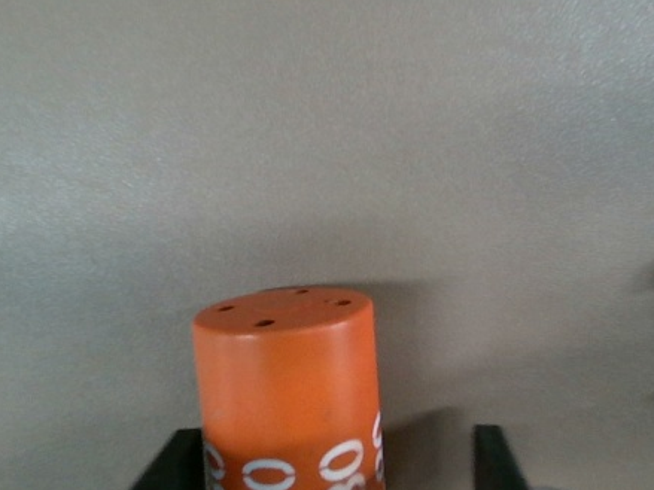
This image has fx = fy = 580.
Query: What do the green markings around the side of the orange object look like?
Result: The markings are white rather than green, and they look like rounded ring shapes.
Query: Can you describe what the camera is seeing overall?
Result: An orange cylindrical object with white markings and small holes in its top stands against a plain grey surface. Dark shapes, likely gripper fingertips, poke in along the bottom edge. The rest of the view is mostly empty, with soft shadows.
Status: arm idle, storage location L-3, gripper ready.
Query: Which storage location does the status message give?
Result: Location L-3
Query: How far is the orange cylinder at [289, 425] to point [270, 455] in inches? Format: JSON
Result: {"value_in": 0.3}
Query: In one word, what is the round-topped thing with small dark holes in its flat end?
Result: Shaker
